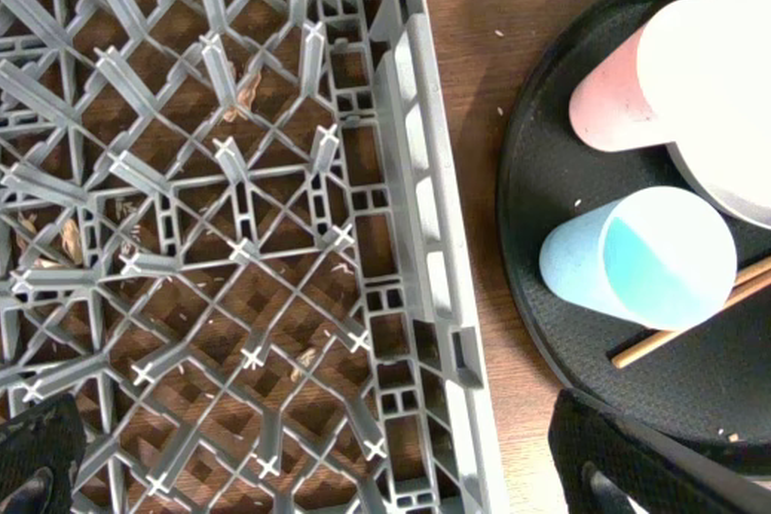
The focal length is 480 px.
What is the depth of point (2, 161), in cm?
31.7
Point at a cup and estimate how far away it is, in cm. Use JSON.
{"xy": [638, 259], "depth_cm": 31.0}
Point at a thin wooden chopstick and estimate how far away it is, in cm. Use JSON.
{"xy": [767, 271], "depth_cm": 34.4}
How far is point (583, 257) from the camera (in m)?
0.28
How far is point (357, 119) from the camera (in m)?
0.32
